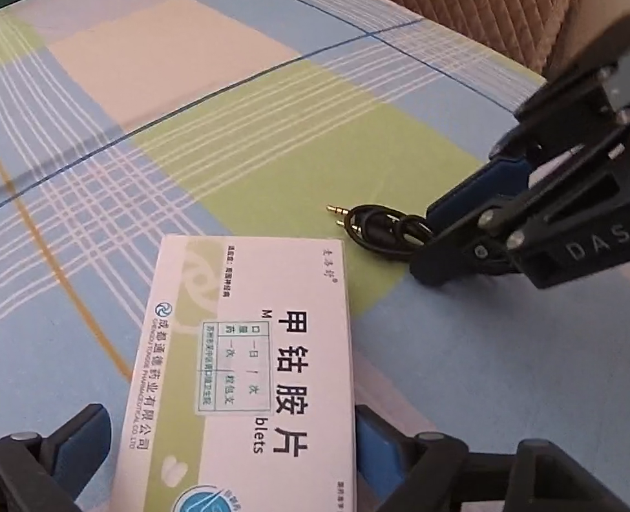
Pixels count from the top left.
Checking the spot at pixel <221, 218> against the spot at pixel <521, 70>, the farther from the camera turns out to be the spot at pixel <521, 70>.
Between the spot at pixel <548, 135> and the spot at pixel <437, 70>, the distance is 0.179 m.
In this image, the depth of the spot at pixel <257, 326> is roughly 0.151 m.
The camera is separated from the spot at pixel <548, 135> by 0.187 m.
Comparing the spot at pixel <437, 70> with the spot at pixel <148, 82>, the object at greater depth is the spot at pixel <437, 70>.
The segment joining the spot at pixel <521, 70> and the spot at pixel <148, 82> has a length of 0.300 m.
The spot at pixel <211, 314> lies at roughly 0.152 m from the camera.
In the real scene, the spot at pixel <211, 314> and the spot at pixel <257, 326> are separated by 0.016 m, point to point.
